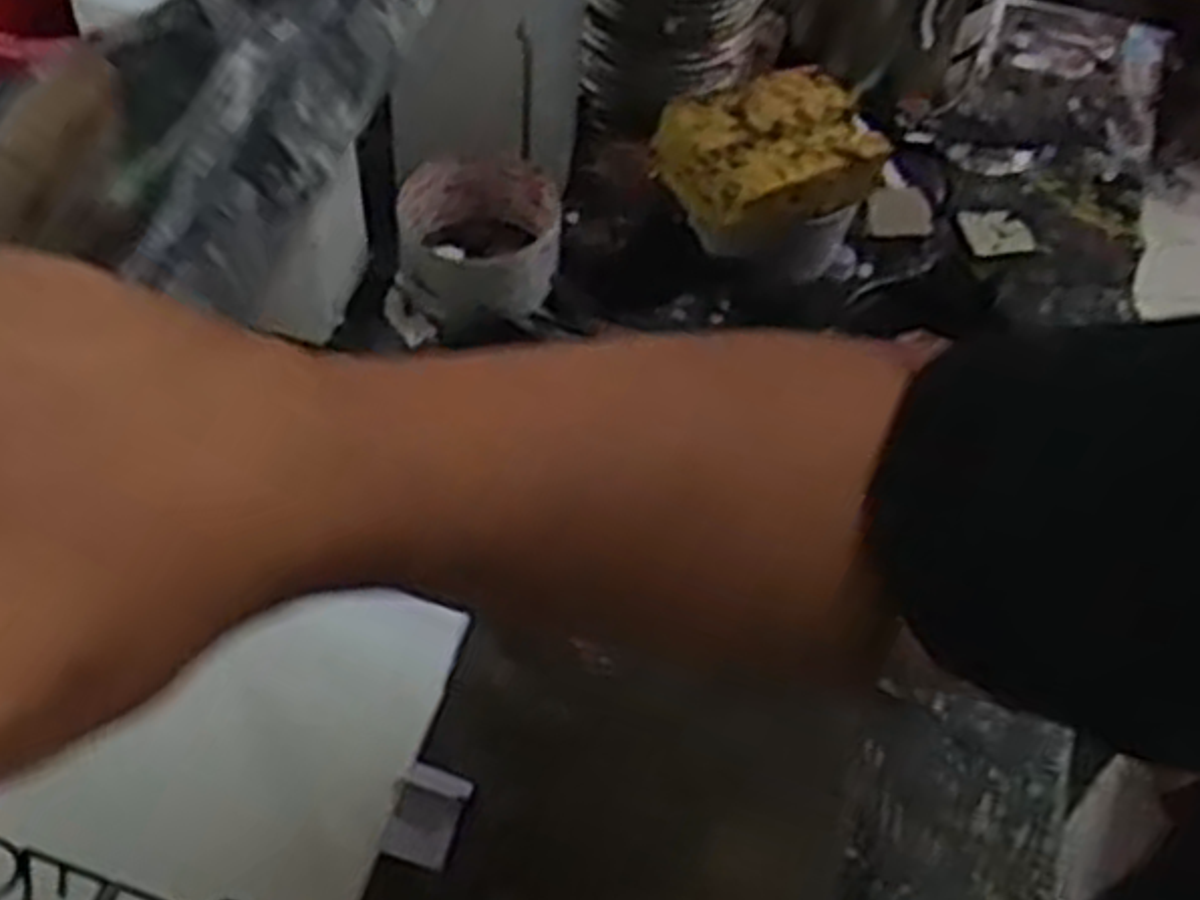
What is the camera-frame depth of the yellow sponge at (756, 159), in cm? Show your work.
Opposite edges: (661, 185), (864, 121)
True span across the line of sight ≈ 10.3 cm
Span in pixels = √((864 − 661)² + (185 − 121)²) = 213 px
Focal length ≈ 1400 px
Depth = focal length × true span / span in pixels = 1400 × 10.3 / 213 = 67.7 cm
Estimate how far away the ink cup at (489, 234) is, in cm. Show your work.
Opposite edges: (454, 159), (454, 332)
True span across the line of sight ≈ 8.7 cm
Span in pixels = 332 − 159 = 173 px
Depth = focal length × true span / span in pixels = 1400 × 8.7 / 173 = 70.4 cm
